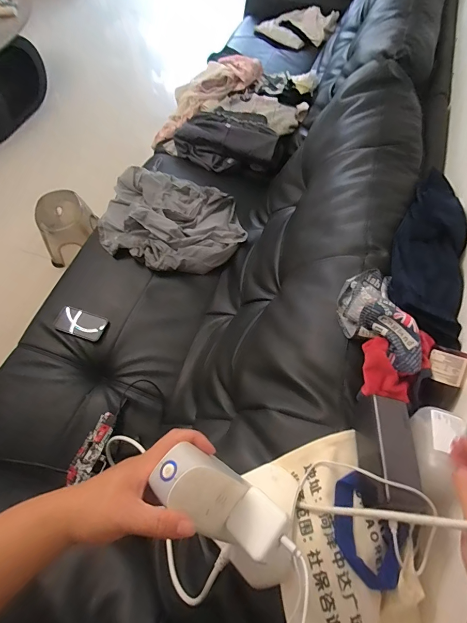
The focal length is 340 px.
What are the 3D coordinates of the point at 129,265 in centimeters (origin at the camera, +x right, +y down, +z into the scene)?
(-35.5, -15.9, 118.2)

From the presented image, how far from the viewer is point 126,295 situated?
1135mm

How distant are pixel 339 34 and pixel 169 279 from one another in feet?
5.482

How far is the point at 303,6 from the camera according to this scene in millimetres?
2208

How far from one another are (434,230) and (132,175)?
3.724ft

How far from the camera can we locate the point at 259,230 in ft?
4.013

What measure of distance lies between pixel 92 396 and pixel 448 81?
144.6cm

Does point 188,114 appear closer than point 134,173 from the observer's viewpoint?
No

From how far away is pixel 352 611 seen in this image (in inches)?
14.81

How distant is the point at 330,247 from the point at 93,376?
77.0cm

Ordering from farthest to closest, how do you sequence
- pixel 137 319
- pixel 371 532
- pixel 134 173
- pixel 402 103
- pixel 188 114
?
1. pixel 188 114
2. pixel 134 173
3. pixel 137 319
4. pixel 402 103
5. pixel 371 532

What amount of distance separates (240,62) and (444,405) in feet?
5.967

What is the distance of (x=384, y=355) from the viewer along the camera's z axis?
49.5 centimetres

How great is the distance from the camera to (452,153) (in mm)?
845

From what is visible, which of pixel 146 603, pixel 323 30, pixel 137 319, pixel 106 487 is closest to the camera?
pixel 106 487

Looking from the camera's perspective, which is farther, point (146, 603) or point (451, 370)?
point (146, 603)

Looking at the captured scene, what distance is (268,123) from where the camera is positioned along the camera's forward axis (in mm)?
1425

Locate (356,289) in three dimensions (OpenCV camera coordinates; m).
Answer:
(0.203, -0.036, 0.571)

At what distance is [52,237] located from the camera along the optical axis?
5.696ft

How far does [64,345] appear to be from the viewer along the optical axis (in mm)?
1081

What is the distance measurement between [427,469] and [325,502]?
12.6cm

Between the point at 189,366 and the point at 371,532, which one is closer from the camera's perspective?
the point at 371,532

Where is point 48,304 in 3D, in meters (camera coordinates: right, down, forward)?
(-0.619, -0.025, 1.154)
